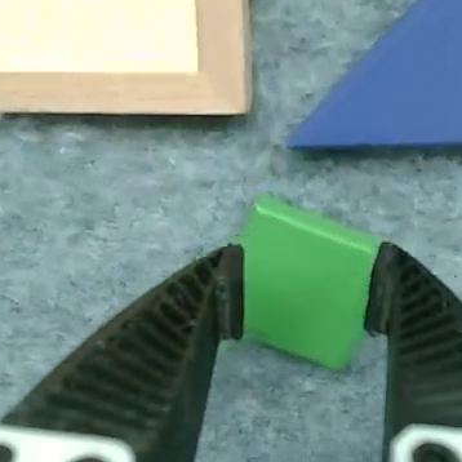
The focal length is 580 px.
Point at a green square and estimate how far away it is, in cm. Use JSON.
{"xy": [302, 301], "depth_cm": 13.7}
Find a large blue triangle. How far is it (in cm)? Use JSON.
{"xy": [430, 57], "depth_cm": 11.7}
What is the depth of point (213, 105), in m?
0.12
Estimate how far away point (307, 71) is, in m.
0.13
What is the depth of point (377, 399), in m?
0.15
